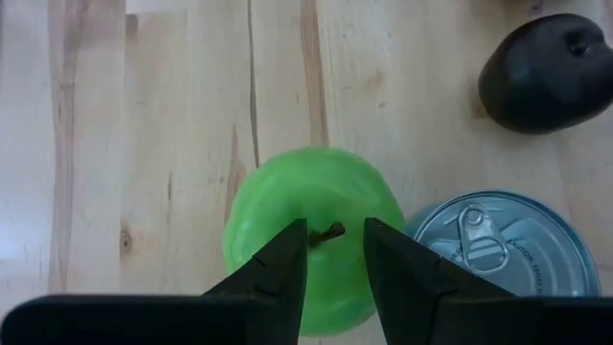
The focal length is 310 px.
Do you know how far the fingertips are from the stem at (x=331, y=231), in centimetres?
around 0.2 cm

